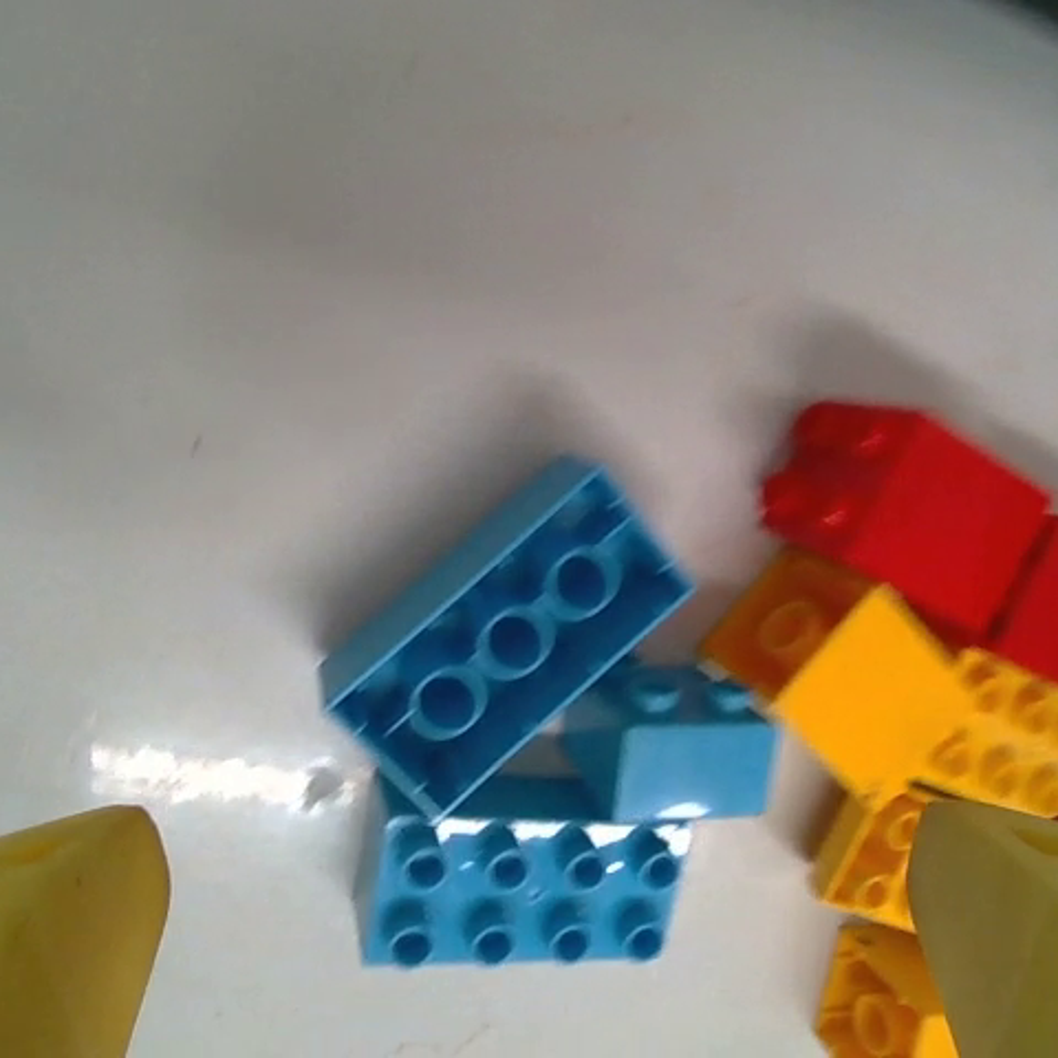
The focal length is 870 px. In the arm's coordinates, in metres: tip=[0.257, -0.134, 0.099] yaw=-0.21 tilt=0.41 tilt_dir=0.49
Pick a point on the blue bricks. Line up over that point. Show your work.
Blue bricks: at (512, 640)
Where the gripper would land: (423, 667)
Gap right in the image ≈ 0.017 m
Gap up in the image ≈ 0.003 m
Image right, in the arm's axes = (cos(yaw), sin(yaw)) = (cos(-0.21), sin(-0.21)) = (0.978, -0.208)
Image up, in the arm's axes = (-sin(yaw), cos(yaw)) = (0.208, 0.978)
Move = gap right * image right + gap up * image up = 0.017 * (0.978, -0.208) + 0.003 * (0.208, 0.978) = (0.017, -0.001) m
Target = tip + move = (0.257, -0.134) + (0.017, -0.001) = (0.274, -0.135) m
Length of the move = sqrt(0.017^2 + (-0.001)^2) = 0.017 m
Lined up before moving (within 0.02 m)? 0.017 < 0.02, so yes
